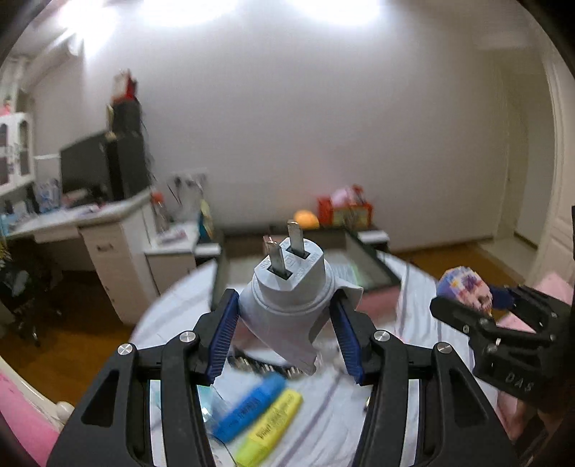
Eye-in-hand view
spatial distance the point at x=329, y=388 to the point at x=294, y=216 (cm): 136.9
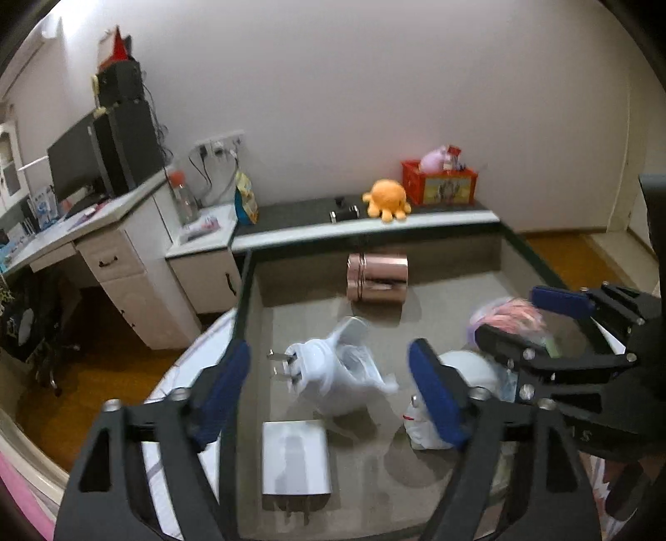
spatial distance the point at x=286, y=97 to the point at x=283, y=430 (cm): 116.5
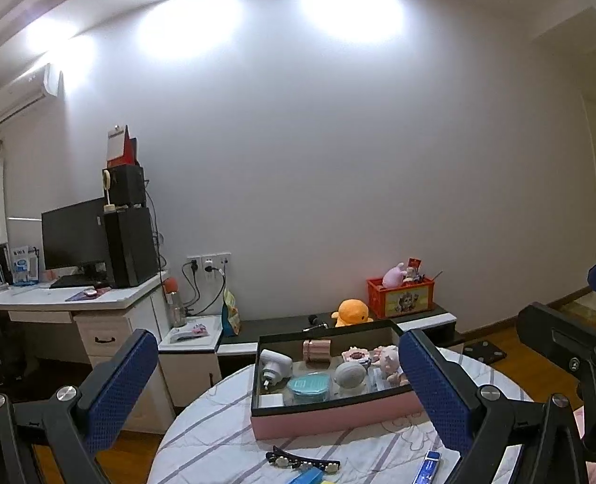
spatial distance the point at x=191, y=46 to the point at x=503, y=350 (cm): 269.6
